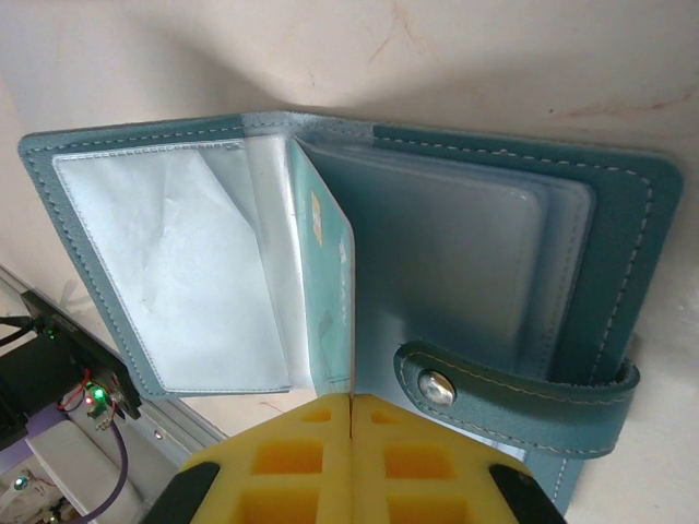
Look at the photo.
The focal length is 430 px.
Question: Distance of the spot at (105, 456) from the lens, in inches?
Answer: 27.8 inches

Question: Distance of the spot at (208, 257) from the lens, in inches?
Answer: 5.0 inches

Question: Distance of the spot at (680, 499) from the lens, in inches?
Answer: 3.8 inches

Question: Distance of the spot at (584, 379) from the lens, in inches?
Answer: 3.5 inches

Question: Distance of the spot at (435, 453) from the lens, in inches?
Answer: 2.8 inches

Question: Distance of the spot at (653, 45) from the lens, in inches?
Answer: 2.5 inches

